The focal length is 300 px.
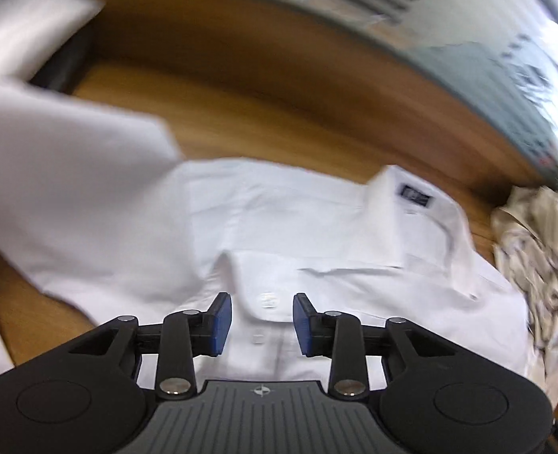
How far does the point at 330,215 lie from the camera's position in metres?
0.316

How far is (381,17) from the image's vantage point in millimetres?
257

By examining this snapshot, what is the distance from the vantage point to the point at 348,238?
31.2cm

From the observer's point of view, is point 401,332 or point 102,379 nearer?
point 102,379

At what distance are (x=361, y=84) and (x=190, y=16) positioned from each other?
22.1cm

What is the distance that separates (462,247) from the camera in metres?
0.368

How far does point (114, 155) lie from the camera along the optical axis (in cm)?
17.9

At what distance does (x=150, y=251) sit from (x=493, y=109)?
0.474 meters

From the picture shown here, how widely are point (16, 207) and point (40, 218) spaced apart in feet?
0.076

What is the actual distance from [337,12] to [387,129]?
185 millimetres

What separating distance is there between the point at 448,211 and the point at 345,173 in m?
0.168

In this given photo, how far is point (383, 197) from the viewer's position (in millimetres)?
336

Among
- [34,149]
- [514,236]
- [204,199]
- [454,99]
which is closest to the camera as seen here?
[34,149]

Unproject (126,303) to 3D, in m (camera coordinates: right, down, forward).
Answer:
(-0.118, 0.059, 0.206)

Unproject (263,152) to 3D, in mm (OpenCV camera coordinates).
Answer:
(-18, -85, 334)

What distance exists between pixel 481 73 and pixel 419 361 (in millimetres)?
399

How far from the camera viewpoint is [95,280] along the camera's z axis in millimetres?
202

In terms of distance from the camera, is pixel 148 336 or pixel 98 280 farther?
pixel 98 280

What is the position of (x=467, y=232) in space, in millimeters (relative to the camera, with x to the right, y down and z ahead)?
(272, 8, 370)

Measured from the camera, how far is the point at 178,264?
0.224 metres

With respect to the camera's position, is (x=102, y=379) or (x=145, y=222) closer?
(x=102, y=379)

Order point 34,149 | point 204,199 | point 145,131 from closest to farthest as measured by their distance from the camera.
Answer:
point 34,149 → point 145,131 → point 204,199

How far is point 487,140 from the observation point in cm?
37.5
